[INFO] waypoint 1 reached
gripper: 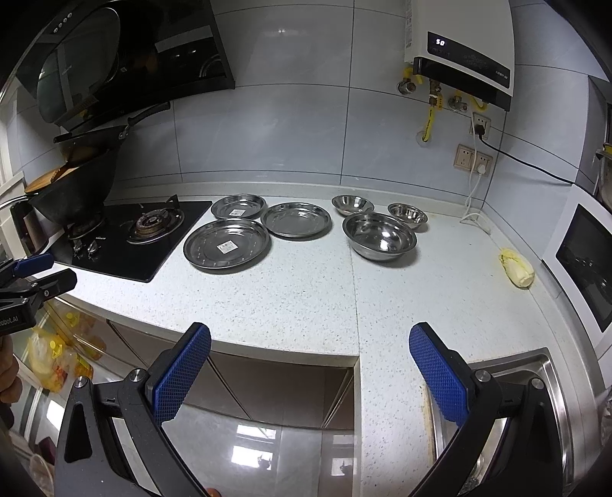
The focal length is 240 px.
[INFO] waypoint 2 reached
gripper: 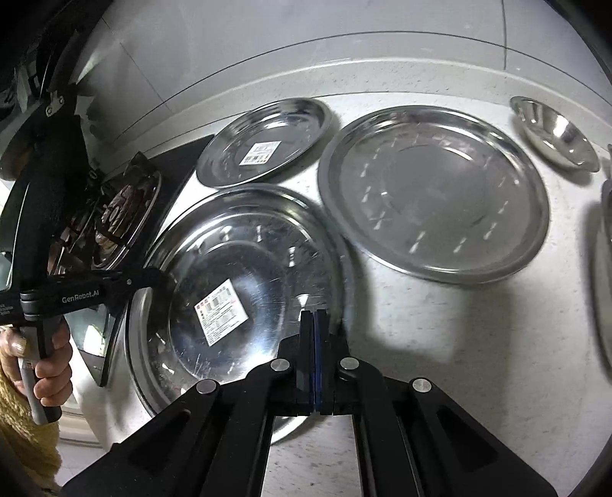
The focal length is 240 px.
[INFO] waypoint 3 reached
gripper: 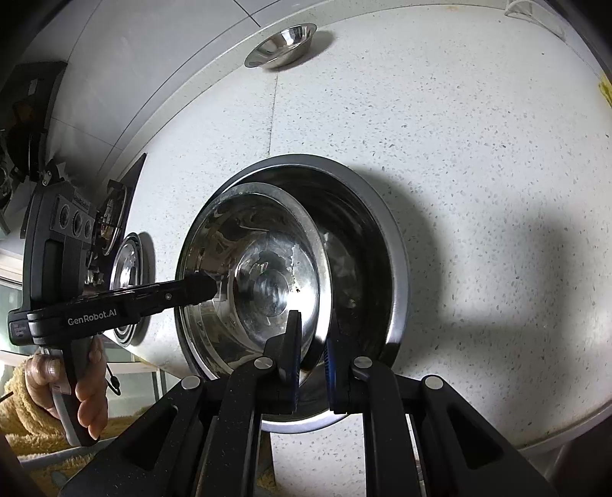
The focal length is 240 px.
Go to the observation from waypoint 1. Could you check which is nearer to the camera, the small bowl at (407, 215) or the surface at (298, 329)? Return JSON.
{"value": "surface at (298, 329)"}
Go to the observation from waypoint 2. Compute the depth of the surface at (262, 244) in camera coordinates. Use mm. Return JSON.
{"value_mm": 168}
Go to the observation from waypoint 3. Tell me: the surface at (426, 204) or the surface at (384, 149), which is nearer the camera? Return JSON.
{"value": "surface at (426, 204)"}
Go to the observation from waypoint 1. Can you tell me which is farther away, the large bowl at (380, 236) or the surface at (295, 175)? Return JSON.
{"value": "surface at (295, 175)"}
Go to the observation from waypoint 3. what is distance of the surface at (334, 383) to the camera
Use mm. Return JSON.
{"value_mm": 72}
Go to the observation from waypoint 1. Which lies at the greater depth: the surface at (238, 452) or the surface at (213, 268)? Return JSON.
{"value": "surface at (238, 452)"}
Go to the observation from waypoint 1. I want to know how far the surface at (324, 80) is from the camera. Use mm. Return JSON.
{"value_mm": 486}
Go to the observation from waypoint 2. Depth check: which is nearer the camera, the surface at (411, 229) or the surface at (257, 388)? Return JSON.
{"value": "surface at (257, 388)"}
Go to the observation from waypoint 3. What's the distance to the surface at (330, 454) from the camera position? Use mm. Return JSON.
{"value_mm": 127}
